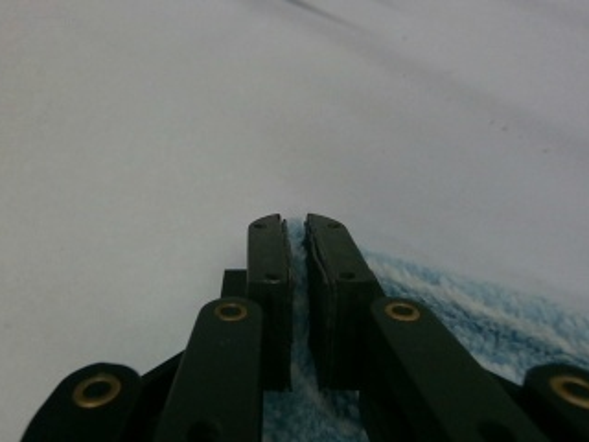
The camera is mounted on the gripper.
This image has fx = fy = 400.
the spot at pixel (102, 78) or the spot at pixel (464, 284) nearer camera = The spot at pixel (464, 284).
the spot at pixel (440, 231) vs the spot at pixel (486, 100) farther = The spot at pixel (486, 100).
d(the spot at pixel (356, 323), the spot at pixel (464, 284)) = 3.9 cm.
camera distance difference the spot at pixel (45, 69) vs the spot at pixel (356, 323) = 7.8 cm.
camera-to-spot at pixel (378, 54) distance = 16.5 cm.
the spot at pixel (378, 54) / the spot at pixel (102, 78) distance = 11.2 cm.
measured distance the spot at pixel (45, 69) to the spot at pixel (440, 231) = 16.4 cm.
